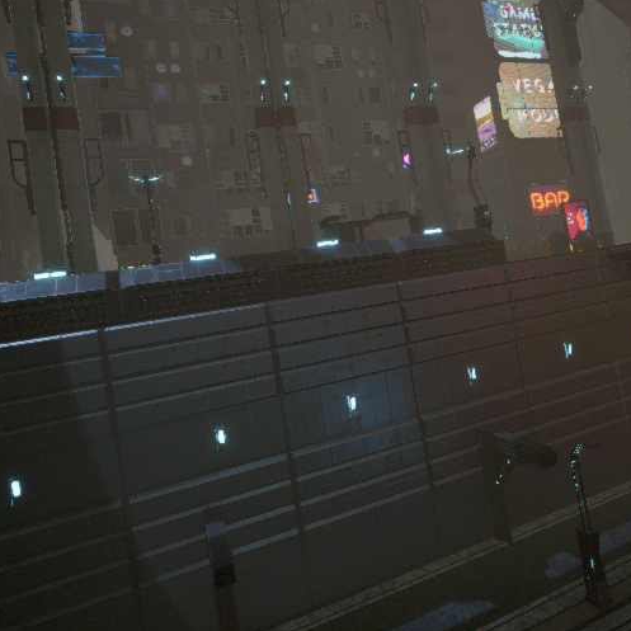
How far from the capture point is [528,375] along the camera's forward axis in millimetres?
20621

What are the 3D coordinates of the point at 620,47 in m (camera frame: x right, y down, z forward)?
(39.64, -35.09, 51.56)

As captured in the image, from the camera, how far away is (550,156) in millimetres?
35030

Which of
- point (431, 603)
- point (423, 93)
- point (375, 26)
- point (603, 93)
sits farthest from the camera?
point (603, 93)

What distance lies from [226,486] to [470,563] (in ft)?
35.3

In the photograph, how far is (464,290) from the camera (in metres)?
19.2

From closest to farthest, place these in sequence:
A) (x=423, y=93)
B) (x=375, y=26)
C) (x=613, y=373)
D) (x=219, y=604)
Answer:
(x=219, y=604), (x=613, y=373), (x=423, y=93), (x=375, y=26)

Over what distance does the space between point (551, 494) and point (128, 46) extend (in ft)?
111

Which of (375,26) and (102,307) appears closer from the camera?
(102,307)

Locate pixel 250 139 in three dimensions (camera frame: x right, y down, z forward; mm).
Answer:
(-4560, -12390, 27200)

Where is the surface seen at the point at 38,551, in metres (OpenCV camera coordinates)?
(-8.95, 7.53, 13.48)

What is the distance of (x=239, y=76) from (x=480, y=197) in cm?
2294

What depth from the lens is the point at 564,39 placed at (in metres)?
27.6

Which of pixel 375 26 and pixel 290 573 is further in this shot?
pixel 375 26

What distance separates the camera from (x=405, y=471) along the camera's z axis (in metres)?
18.1

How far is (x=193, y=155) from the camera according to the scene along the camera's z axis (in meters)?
25.8

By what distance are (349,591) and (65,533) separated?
35.7ft

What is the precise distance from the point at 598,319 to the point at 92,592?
82.8ft

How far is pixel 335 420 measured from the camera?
17.2 metres

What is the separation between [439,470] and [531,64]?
35238mm

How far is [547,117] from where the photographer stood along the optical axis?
114ft

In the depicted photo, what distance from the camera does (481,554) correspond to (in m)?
18.5

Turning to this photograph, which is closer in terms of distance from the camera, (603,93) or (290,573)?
(290,573)
